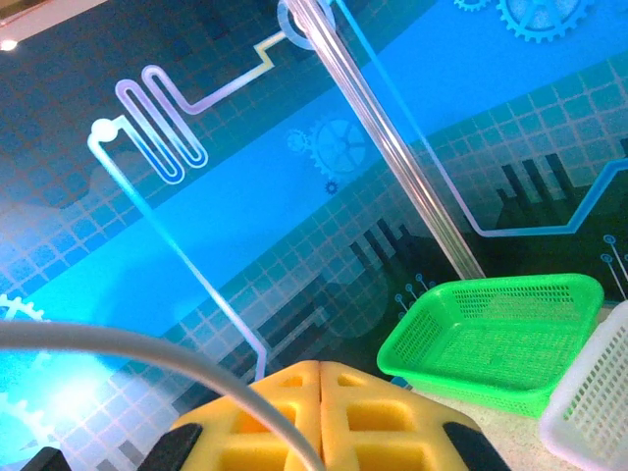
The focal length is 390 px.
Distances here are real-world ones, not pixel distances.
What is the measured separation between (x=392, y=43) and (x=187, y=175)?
454 millimetres

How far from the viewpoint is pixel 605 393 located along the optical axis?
1.567 feet

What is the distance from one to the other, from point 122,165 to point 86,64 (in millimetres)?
179

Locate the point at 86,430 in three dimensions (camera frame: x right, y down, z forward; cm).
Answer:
(-39.1, 32.6, 64.9)

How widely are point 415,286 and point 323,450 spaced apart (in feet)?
2.881

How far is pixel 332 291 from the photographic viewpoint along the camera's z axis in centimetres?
82.1

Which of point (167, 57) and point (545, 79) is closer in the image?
point (545, 79)

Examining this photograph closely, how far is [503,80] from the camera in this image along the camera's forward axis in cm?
59.3

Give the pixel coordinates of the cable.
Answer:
(146, 345)

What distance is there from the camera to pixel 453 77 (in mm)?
658

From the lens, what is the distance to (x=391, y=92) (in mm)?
791

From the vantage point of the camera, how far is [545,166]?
63.1 cm

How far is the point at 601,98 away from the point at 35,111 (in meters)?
0.850

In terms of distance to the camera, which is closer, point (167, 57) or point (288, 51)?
point (167, 57)

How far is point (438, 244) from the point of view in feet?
3.047

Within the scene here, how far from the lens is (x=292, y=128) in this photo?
79.7 centimetres

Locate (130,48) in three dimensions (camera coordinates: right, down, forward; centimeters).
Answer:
(-33.0, -34.2, 68.1)
